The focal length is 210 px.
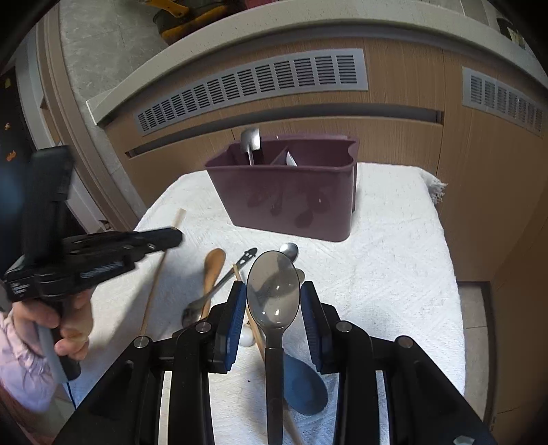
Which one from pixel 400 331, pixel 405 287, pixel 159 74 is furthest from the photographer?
pixel 159 74

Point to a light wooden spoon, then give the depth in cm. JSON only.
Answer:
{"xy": [212, 270], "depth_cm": 25.8}

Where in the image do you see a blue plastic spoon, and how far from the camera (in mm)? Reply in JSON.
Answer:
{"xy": [305, 390], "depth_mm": 138}

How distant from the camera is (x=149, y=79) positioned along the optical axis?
328 mm

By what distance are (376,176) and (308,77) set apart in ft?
0.709

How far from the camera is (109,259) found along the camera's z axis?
0.342 ft

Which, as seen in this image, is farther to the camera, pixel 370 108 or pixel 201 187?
pixel 201 187

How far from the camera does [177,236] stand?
0.193m

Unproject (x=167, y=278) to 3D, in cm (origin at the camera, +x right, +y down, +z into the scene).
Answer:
(-15.1, 6.6, 27.1)

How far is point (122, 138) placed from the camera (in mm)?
508

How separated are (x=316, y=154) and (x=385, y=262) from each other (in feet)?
0.516

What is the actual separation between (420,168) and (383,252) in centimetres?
25.0

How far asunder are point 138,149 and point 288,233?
1.940ft

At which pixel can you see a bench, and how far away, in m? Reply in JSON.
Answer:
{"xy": [394, 274], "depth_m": 0.202}

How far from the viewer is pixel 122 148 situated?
54.2 centimetres

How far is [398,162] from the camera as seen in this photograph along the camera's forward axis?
0.347m

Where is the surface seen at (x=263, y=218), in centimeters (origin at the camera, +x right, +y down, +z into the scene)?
(-1.3, -1.9, 27.8)

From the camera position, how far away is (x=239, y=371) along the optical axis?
0.167 m

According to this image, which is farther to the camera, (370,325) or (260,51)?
(260,51)

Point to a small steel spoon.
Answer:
[289, 252]

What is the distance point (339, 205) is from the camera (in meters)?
0.212

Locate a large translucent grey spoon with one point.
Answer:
[274, 291]

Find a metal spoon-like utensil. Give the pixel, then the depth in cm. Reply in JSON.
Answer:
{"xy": [250, 144], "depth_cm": 28.2}
